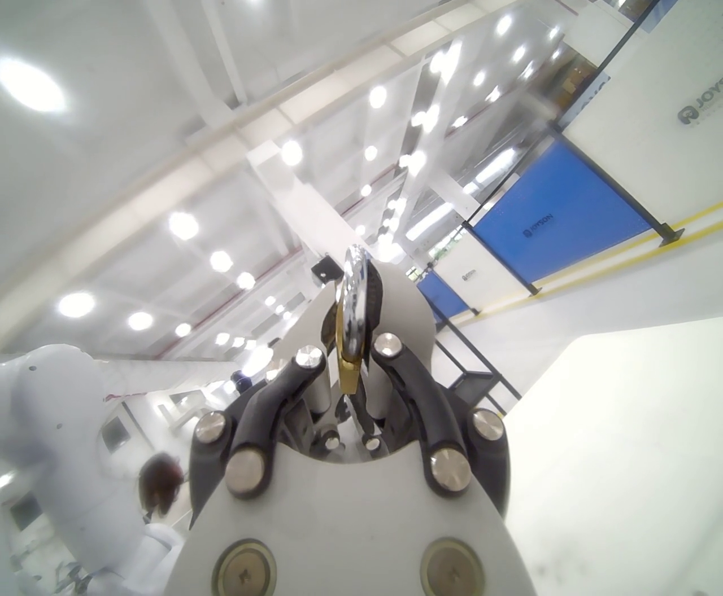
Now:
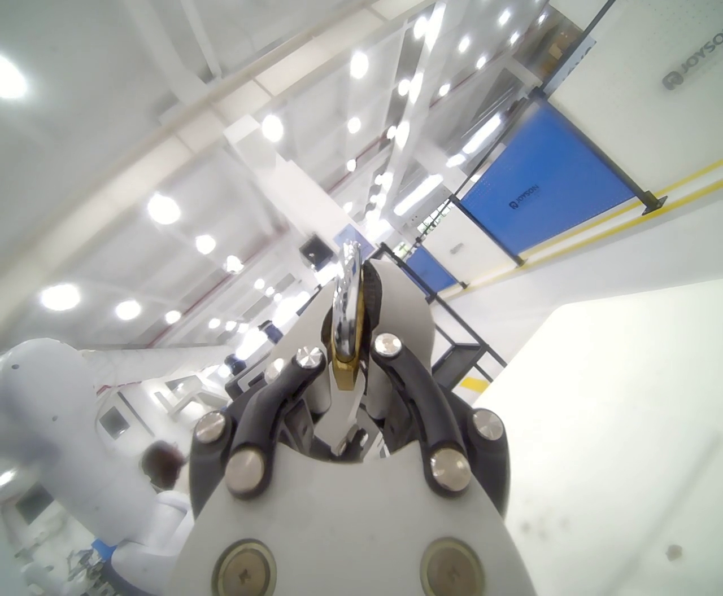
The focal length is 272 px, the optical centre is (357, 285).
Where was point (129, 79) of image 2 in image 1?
[161, 102]
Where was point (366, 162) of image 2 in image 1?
[380, 188]
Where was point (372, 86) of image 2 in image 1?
[389, 117]
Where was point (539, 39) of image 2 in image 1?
[553, 75]
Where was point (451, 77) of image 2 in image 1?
[466, 109]
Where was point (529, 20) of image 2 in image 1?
[543, 56]
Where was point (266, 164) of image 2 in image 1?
[284, 186]
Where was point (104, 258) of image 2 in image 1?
[123, 268]
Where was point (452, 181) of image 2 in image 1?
[465, 208]
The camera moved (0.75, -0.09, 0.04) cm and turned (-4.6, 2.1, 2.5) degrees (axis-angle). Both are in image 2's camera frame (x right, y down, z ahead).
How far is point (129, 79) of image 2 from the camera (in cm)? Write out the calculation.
In image 1: (161, 102)
Lens distortion: too large to triangulate
Estimated depth ≈ 232.8 cm
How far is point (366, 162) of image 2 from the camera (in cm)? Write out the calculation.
In image 1: (380, 188)
Lens distortion: small
Without the rotation = (380, 188) rotated by (4.6, -2.1, -2.5) degrees = (366, 162)
Shift in x = 366 - 366 = 0 px, too small to triangulate
Estimated depth ≈ 543.8 cm
